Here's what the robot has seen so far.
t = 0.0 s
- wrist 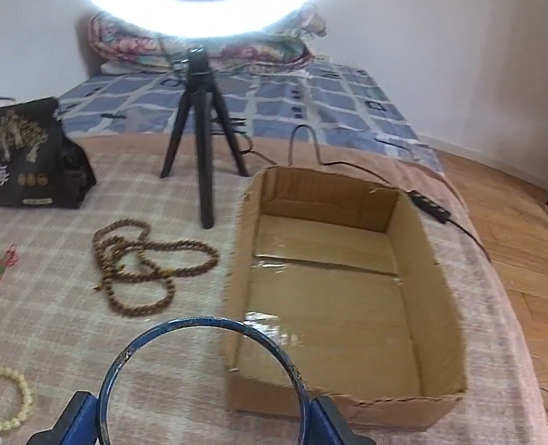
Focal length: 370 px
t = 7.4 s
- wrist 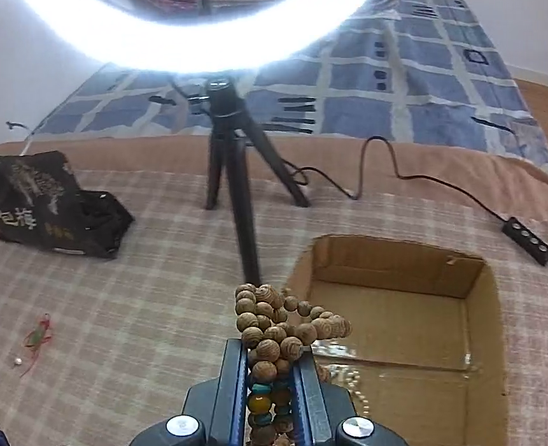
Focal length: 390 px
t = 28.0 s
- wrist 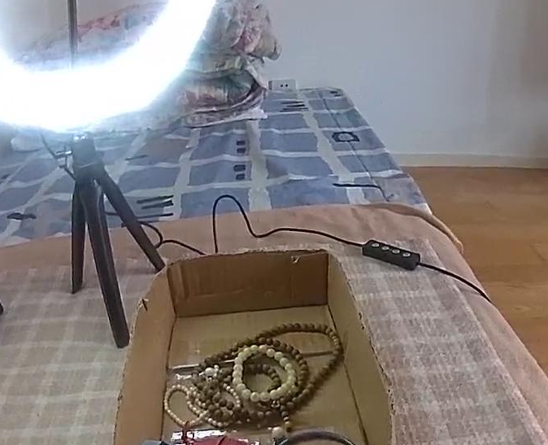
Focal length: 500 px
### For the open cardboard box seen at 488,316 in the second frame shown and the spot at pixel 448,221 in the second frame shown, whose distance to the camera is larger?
spot at pixel 448,221 in the second frame shown

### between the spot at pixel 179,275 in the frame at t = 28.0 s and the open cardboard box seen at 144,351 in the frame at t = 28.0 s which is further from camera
spot at pixel 179,275 in the frame at t = 28.0 s

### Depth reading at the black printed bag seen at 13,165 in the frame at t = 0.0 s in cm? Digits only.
39.3

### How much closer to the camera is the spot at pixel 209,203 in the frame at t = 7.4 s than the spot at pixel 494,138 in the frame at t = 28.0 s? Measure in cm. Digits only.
134.0

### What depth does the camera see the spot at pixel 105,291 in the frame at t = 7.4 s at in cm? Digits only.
39.9

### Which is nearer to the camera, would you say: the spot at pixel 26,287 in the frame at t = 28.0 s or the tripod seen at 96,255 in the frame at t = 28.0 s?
tripod seen at 96,255 in the frame at t = 28.0 s

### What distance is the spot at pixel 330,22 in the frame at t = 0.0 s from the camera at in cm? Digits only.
144.4

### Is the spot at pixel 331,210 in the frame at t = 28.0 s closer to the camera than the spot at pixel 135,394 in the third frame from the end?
No.

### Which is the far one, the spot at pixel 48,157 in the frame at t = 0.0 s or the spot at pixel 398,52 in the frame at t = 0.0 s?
spot at pixel 398,52 in the frame at t = 0.0 s

